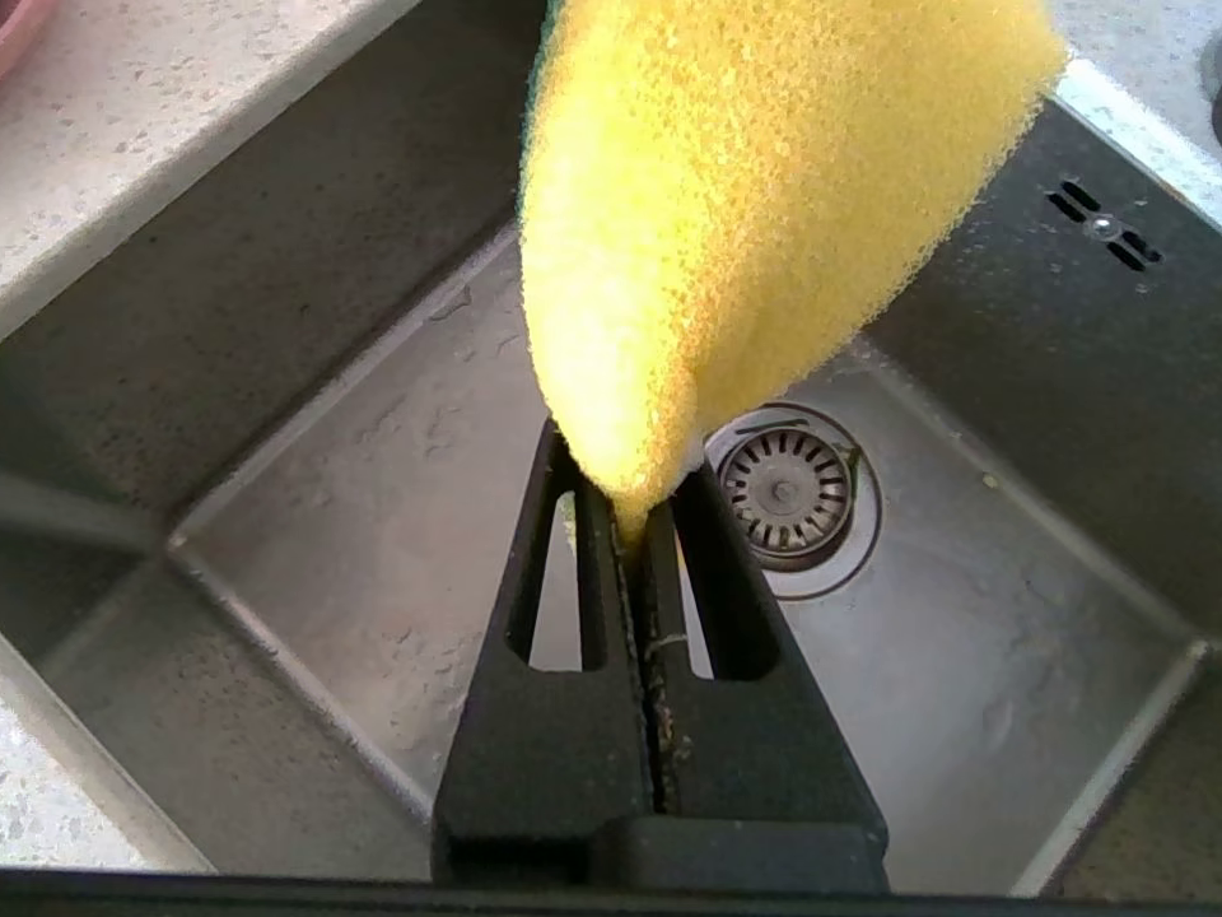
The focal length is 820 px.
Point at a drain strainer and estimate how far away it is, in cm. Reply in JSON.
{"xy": [786, 475], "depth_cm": 50.6}
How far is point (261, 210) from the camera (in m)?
0.34
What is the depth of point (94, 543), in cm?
39.3
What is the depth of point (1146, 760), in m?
0.45
